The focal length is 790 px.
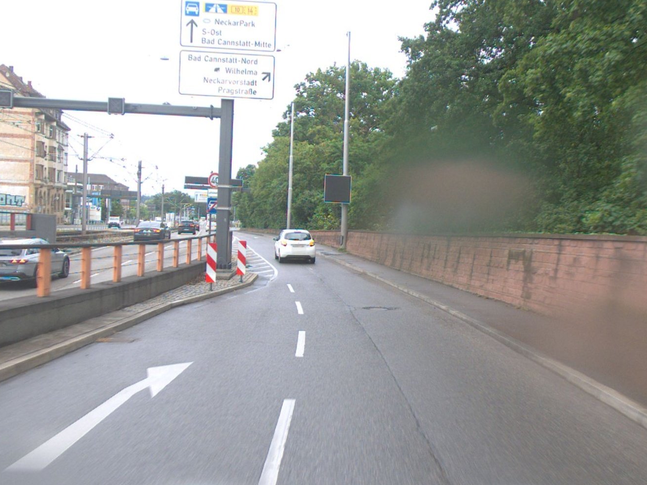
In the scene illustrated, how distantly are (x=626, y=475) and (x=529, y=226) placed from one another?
16.3 meters

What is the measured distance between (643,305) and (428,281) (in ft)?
49.1

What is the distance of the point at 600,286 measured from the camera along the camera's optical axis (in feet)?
45.3

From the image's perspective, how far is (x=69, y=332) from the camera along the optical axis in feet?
41.2

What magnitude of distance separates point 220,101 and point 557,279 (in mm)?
13784

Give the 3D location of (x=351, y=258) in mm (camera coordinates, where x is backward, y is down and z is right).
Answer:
(-39654, 753, 1408)

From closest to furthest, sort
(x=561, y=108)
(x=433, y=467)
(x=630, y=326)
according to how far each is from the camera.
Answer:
(x=433, y=467) < (x=630, y=326) < (x=561, y=108)

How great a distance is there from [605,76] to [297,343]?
8895mm

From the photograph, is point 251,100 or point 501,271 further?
point 251,100

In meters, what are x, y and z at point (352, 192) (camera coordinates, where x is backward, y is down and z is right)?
(-44.61, -2.68, 1.64)

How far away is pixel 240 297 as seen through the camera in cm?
2134

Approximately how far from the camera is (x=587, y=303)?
562 inches

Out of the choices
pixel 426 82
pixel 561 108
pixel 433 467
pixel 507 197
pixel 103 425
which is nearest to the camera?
pixel 433 467

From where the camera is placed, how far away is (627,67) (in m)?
19.8

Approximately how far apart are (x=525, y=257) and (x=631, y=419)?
1093cm

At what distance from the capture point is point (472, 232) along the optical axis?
2582cm

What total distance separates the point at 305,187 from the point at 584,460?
2922 inches

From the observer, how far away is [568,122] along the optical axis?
64.6 feet

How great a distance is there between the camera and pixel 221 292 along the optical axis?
21.8m

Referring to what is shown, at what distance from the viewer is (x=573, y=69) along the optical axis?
62.4 ft

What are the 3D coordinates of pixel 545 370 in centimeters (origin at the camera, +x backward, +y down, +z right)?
(-1034, 161, 294)

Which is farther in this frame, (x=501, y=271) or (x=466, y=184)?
(x=466, y=184)

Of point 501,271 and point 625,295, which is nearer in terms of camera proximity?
point 625,295
